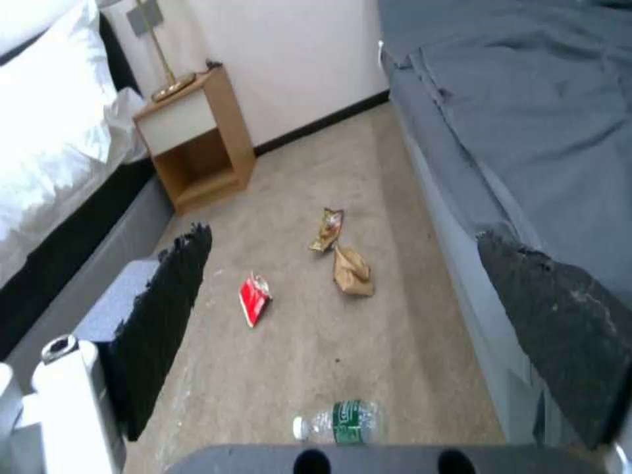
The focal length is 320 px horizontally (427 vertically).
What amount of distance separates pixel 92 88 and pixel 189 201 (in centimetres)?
58.7

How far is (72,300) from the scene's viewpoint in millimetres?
1129

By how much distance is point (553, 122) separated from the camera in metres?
0.510

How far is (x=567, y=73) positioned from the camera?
0.599 metres

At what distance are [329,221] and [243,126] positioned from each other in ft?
2.995

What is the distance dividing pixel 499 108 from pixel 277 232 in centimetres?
85.6

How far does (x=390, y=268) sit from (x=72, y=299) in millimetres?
1102

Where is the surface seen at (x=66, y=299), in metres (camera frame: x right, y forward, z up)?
(-0.872, 1.110, -0.160)

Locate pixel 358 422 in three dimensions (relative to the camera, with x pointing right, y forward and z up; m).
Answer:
(0.079, 0.603, -0.260)

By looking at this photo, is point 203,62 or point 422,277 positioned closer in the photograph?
point 422,277

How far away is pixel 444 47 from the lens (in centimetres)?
90.6

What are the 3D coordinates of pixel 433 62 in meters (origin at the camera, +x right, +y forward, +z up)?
(0.316, 0.864, 0.357)

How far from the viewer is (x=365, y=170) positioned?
134.8 centimetres

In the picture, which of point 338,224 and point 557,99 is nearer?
point 557,99

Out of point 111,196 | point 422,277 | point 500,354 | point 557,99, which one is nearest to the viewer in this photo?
point 500,354

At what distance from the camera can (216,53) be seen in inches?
67.93

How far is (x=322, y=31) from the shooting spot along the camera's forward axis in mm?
1644

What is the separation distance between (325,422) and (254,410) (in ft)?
0.674

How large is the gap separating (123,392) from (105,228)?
5.073ft

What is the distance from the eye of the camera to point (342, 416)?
0.613 metres

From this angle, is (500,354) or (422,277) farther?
(422,277)

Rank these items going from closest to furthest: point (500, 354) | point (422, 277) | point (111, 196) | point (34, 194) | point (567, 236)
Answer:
point (567, 236)
point (500, 354)
point (422, 277)
point (34, 194)
point (111, 196)

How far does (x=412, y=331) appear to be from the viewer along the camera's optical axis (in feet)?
2.507
